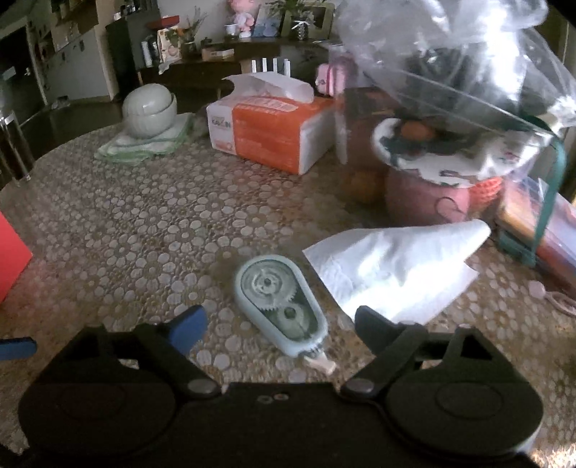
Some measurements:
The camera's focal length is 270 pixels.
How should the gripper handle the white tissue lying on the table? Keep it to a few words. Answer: Pinch it gently to avoid tearing
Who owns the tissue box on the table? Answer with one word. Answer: Unknown
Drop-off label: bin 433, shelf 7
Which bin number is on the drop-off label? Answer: The label says bin 433.
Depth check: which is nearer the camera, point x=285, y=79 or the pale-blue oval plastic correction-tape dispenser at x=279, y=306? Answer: the pale-blue oval plastic correction-tape dispenser at x=279, y=306
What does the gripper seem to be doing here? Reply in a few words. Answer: Reaching for a small oval object
